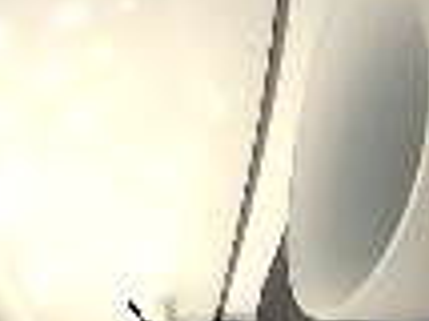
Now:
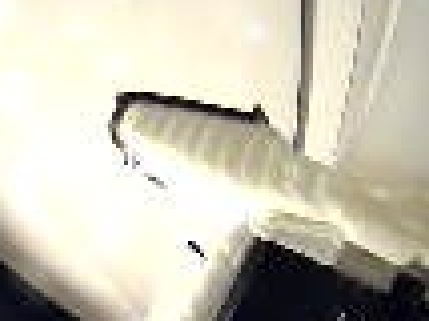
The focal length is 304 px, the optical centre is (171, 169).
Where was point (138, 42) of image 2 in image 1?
[112, 104]
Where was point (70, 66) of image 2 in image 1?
[45, 112]
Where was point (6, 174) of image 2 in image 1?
out of view
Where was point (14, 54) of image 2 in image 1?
out of view
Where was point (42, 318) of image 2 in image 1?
out of view
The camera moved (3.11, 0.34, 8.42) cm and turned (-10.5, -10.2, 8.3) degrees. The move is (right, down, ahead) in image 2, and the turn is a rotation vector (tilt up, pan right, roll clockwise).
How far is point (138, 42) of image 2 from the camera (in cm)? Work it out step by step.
Same point in image 1: (112, 104)
Lens distortion: too large to triangulate
Estimated depth ≈ 77.7 cm
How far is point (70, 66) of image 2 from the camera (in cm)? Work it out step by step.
Same point in image 1: (45, 112)
Lens distortion: too large to triangulate
Estimated depth ≈ 90.2 cm
